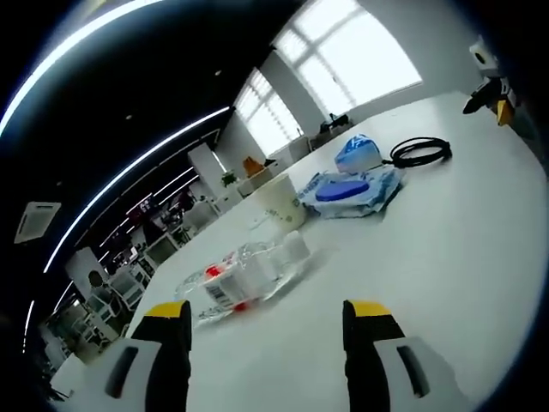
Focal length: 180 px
The span of the paper cup @ (277, 196) from edge to edge is 0.06 meters.
